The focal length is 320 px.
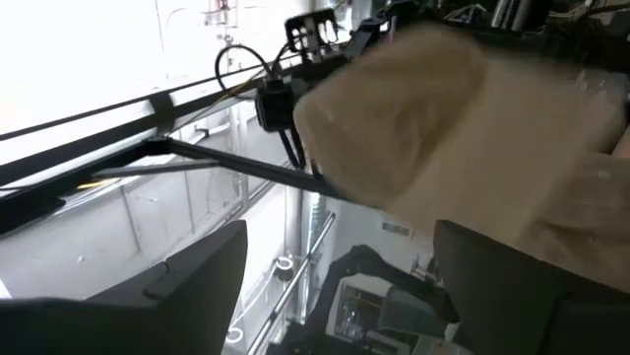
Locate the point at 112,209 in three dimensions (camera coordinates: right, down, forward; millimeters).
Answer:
(-1490, 226, 2369)

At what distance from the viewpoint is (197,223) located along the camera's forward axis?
3274 millimetres

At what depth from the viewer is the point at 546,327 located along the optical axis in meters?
0.062

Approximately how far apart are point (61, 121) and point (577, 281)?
1485mm

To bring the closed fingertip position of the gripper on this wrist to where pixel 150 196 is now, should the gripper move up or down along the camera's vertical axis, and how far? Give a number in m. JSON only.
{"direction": "down", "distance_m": 0.127}

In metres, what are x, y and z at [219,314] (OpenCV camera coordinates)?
(-0.024, 0.034, 0.081)

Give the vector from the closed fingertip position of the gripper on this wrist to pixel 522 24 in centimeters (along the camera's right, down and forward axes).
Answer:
(52.7, -41.5, 69.9)

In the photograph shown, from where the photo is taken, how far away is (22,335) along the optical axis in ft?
0.116

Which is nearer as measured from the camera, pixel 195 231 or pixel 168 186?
pixel 168 186

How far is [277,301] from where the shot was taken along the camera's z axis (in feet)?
15.720

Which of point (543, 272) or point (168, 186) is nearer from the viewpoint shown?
point (543, 272)

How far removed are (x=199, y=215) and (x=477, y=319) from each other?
11.213 ft

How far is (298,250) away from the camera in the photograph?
545.2 centimetres

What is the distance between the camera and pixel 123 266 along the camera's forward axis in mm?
2593

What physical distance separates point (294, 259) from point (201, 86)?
4051 millimetres

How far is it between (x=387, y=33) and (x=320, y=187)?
38.2 centimetres

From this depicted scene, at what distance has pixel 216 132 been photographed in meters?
3.278

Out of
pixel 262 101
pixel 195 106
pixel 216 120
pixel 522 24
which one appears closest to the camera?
pixel 262 101

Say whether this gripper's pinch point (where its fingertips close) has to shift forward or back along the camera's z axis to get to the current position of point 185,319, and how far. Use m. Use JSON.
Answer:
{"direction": "back", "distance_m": 0.045}

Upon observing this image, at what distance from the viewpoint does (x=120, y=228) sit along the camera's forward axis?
2.475m

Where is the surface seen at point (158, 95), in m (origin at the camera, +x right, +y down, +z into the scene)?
(-0.742, -0.406, 1.538)

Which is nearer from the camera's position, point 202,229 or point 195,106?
point 195,106

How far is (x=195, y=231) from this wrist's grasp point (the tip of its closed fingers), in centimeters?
344.2

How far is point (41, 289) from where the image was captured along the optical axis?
80.56 inches

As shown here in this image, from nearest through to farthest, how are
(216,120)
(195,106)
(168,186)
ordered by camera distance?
(195,106), (168,186), (216,120)

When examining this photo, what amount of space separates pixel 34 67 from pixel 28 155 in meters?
0.418

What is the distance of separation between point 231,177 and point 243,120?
652mm
